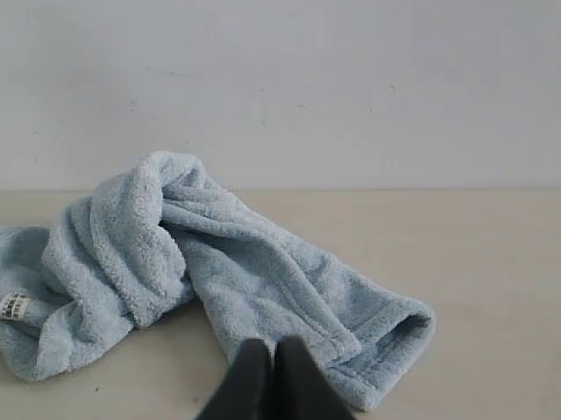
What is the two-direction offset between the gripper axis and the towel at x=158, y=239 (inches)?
Left: 3.2 inches, down: 3.2 inches
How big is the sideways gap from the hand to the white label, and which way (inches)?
Left: 7.3 inches
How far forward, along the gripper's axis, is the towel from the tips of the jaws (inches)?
11.1 inches
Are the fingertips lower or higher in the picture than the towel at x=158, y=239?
Lower
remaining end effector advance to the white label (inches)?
10.5 inches
